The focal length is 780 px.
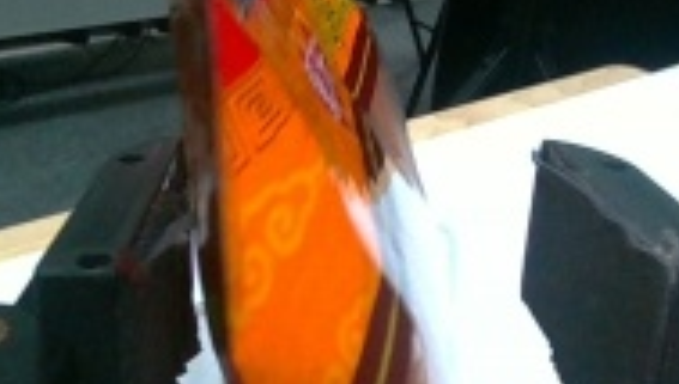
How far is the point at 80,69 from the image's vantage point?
1.99 m

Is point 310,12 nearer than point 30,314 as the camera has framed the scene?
No

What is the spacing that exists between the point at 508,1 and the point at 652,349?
153.3 cm

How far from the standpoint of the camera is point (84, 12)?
1.63 meters

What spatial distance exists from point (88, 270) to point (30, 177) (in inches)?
61.96

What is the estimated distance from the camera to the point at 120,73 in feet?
6.59

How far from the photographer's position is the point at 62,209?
4.751 ft

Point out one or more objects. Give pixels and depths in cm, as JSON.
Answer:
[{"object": "bag", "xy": [303, 267], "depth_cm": 8.4}]

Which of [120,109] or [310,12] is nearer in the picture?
[310,12]

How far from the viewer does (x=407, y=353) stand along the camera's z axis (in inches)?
3.58

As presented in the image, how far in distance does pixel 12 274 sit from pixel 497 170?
272 millimetres

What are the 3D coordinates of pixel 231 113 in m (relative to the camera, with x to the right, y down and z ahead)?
(-0.011, -0.008, 0.079)

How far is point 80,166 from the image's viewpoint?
158.9 centimetres

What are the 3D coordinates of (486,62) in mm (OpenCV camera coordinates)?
(295, -263, 1597)

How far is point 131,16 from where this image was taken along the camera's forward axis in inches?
66.72

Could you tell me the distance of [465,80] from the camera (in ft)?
5.36

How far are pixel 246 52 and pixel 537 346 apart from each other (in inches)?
10.92
